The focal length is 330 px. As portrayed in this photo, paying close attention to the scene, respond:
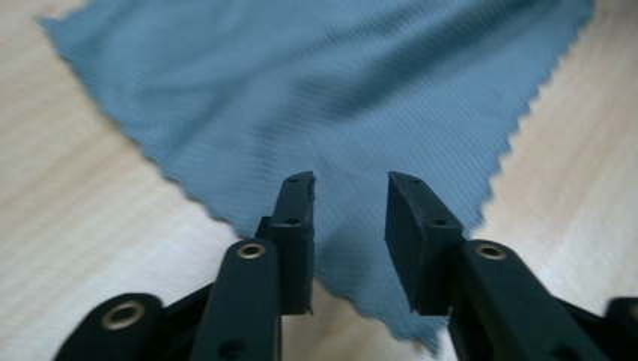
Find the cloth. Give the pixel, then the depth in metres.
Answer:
(316, 91), 0.161 metres

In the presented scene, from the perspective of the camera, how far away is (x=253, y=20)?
18.5cm

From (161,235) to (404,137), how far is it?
0.111 metres

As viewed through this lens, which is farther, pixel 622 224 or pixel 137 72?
pixel 137 72

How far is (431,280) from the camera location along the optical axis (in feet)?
0.248

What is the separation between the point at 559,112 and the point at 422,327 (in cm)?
12.9

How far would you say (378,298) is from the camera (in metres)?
0.119

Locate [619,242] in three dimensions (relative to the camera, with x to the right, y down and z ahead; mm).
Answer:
(122, 25, 132)

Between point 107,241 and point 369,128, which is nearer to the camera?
point 107,241

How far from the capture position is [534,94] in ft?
0.547

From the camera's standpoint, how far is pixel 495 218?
135 millimetres

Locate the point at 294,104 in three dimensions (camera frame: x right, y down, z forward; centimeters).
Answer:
(-1.2, -3.7, 15.8)

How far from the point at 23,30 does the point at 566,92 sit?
28.9 cm

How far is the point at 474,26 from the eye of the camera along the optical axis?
18.4 centimetres

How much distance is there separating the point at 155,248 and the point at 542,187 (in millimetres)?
163

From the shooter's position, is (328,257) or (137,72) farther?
(137,72)

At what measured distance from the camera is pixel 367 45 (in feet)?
0.577

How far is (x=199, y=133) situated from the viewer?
14.9cm
